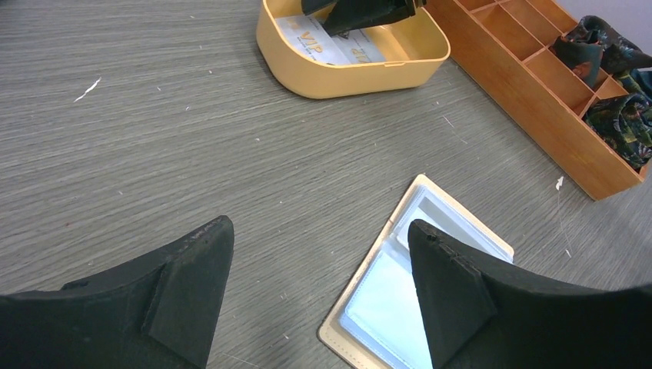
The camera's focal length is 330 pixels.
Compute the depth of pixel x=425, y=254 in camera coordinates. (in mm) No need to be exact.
124 mm
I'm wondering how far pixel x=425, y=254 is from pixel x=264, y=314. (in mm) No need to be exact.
109 mm
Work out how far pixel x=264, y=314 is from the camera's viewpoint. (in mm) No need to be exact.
189 mm
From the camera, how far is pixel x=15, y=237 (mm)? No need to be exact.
164 mm
